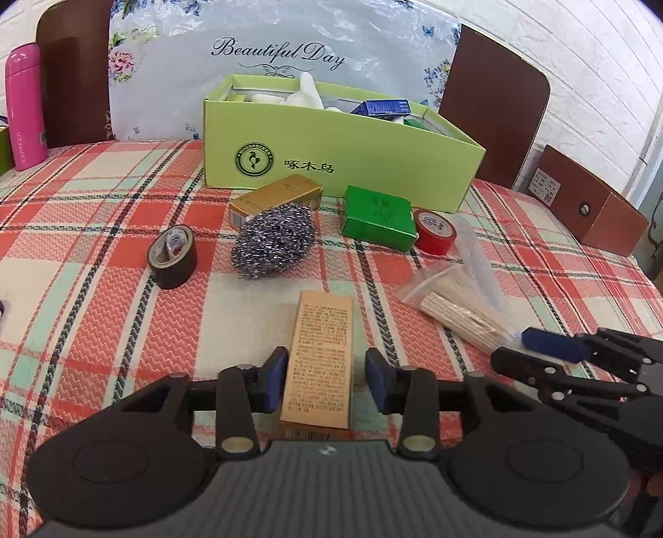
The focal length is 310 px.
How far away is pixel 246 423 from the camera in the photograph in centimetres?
7.0

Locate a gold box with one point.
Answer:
(276, 199)

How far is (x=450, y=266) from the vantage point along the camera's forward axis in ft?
0.84

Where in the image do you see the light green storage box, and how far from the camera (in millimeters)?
(332, 153), 260 millimeters

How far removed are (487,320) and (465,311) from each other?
0.02m

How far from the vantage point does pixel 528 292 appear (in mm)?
262

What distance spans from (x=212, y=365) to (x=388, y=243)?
0.556ft

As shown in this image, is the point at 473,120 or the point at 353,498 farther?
the point at 473,120

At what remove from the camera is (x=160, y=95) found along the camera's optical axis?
0.32 metres

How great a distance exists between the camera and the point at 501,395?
0.264 ft

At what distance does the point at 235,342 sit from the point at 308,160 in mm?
176

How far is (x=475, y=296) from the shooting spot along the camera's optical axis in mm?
225

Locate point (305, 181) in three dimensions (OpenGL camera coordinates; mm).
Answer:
(-19, 87, -261)

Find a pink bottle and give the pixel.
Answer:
[25, 108]

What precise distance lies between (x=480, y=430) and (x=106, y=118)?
0.52 metres

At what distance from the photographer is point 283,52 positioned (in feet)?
1.02

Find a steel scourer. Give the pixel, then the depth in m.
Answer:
[272,242], 0.178 m

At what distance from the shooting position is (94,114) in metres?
0.30

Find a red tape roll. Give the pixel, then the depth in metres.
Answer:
(435, 226), 0.269 metres

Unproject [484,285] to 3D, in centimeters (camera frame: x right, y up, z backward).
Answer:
(14.2, -0.5, -25.1)

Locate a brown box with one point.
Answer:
(589, 203)

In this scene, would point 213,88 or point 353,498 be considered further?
point 213,88

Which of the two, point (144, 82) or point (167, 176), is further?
point (144, 82)
